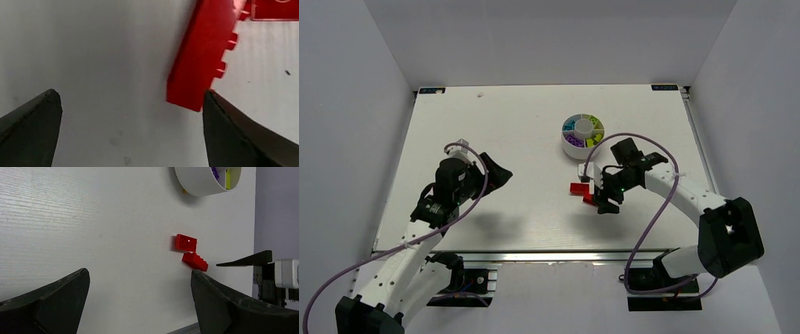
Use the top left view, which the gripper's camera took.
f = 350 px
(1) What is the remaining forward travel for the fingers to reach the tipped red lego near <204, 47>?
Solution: 3.3cm in the pointing direction.
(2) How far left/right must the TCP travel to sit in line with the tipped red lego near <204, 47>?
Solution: That's 3.5cm to the right.
